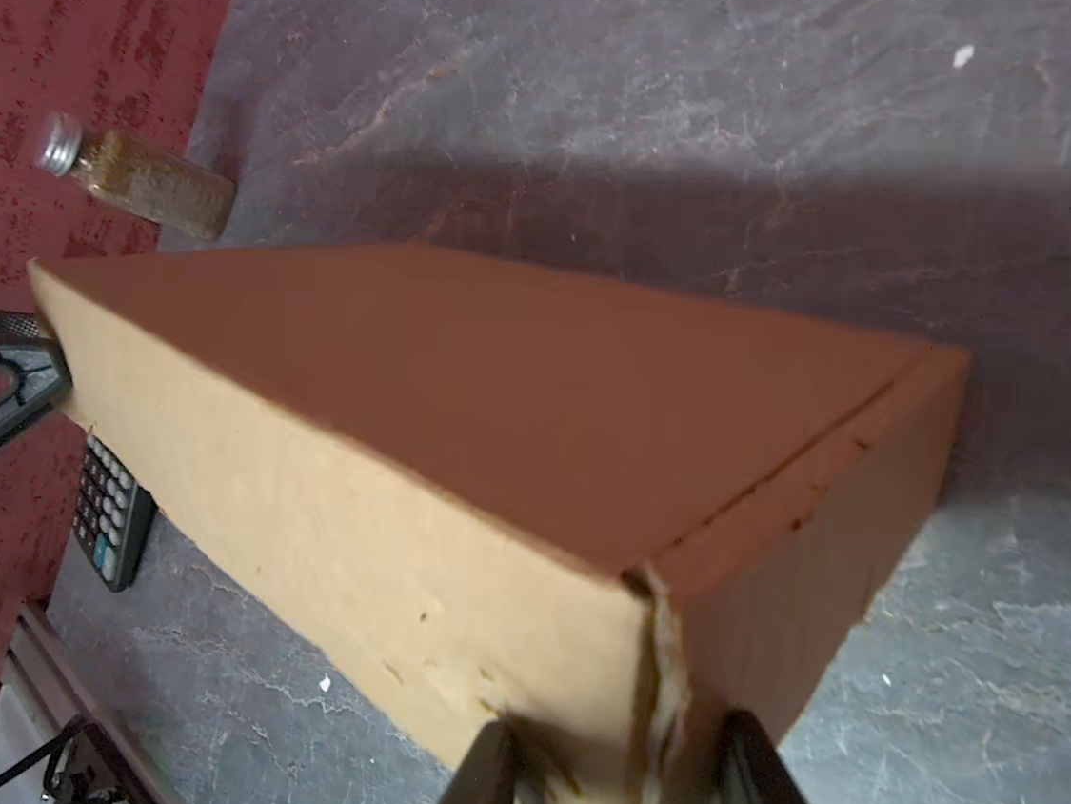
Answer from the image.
(1) Answer down or up: on screen, which way is the spice jar from the black calculator? Answer in JSON.
Solution: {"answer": "up"}
(2) Does the spice jar measure narrower than 1 inch? Answer in JSON.
Solution: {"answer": false}
(3) In the wrist camera image, does the black calculator need to be moved right or left to be at the cardboard near 521,550? Answer in JSON.
Solution: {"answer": "right"}
(4) To head to the spice jar, should the cardboard near 521,550 move down or up in the image? Answer in JSON.
Solution: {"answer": "up"}
(5) Consider the cardboard near 521,550. Is the spice jar to its right or its left in the image? Answer in JSON.
Solution: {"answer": "left"}
(6) If the spice jar were pushed to the cardboard near 521,550, would it move closer to the viewer or farther from the viewer? Answer in JSON.
Solution: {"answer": "closer"}
